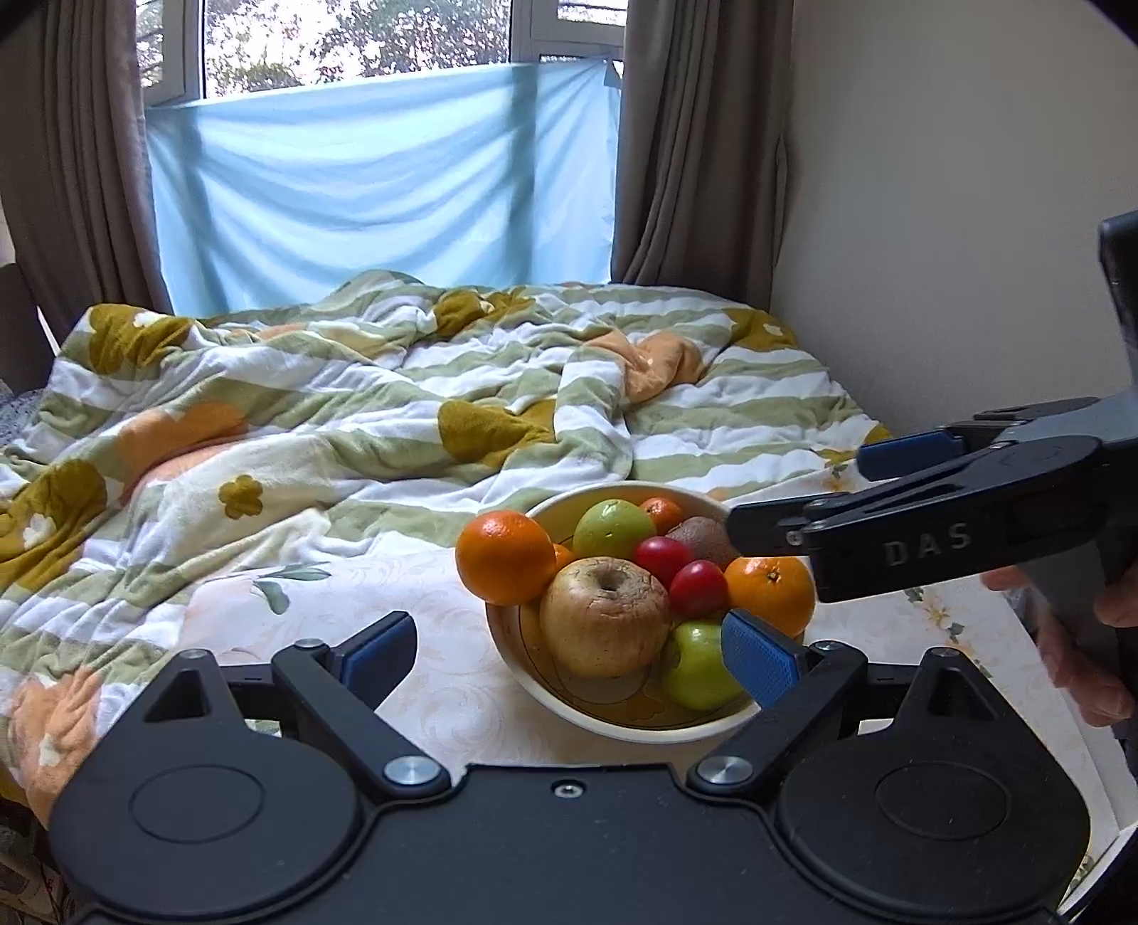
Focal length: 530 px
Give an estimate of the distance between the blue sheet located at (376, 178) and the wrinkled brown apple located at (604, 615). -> ~1.329m
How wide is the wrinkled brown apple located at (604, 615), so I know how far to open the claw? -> ~0.067m
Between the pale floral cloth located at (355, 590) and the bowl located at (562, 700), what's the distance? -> ~0.160m
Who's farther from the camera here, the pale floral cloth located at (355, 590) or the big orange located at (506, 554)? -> the pale floral cloth
